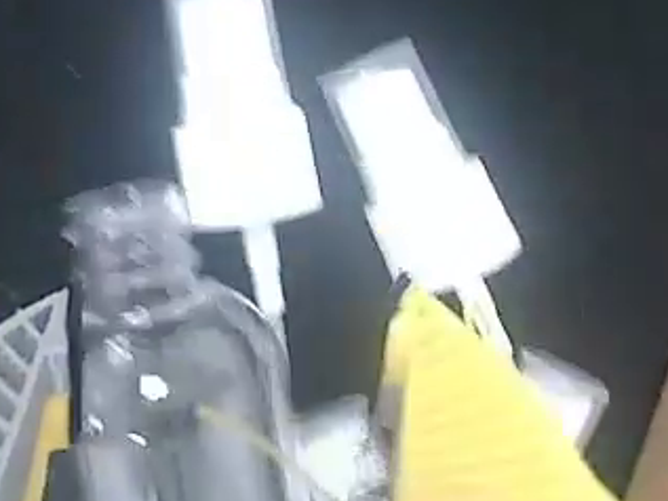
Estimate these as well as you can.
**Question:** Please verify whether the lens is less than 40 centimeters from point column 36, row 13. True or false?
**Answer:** True

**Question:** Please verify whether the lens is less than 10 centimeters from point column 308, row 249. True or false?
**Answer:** False

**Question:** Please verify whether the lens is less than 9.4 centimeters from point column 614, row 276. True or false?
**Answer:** False

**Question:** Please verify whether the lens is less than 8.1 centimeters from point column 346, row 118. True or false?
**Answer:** False

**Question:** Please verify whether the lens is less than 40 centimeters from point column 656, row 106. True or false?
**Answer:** True

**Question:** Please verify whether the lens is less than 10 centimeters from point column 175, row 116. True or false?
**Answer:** False

